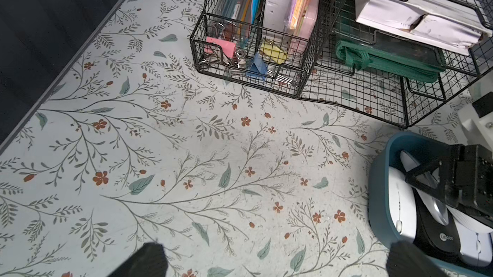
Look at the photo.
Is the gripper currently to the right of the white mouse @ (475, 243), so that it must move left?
No

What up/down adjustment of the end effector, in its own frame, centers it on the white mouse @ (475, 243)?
Down 216 mm

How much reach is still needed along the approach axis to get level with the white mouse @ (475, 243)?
Around 166 mm

